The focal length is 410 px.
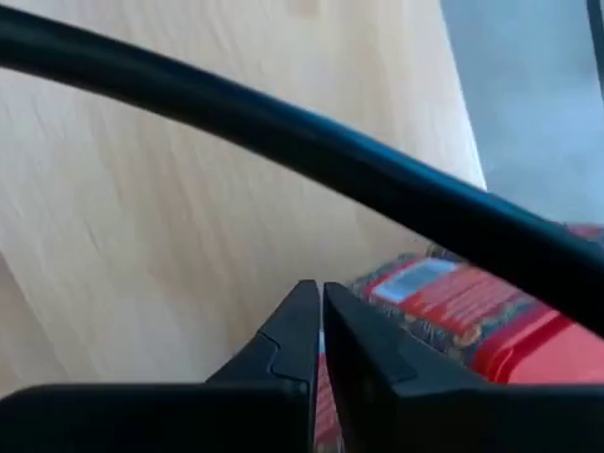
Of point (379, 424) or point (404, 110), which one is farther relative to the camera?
point (404, 110)

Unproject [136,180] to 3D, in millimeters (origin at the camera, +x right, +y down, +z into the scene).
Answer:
(-61, -17, 147)

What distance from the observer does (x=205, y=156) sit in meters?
0.156

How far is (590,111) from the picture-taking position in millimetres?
1408

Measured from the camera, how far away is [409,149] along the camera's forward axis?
0.190 metres

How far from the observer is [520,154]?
4.286 ft

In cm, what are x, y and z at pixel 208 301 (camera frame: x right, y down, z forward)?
(-3.8, 3.0, 16.2)

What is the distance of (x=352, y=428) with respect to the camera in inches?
3.08

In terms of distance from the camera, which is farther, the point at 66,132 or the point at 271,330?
the point at 66,132

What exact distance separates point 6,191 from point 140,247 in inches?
1.85

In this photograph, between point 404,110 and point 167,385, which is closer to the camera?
point 167,385

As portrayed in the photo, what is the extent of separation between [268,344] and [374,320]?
0.023 meters

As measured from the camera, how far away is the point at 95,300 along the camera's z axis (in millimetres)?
146

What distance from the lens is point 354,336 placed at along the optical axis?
7.5 cm

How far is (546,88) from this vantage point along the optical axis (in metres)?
1.324

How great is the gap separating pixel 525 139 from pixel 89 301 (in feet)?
4.693

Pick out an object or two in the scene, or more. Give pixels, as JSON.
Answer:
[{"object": "rack wire", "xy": [252, 120]}, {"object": "red tin", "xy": [463, 313]}]

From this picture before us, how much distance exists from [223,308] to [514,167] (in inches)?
53.16
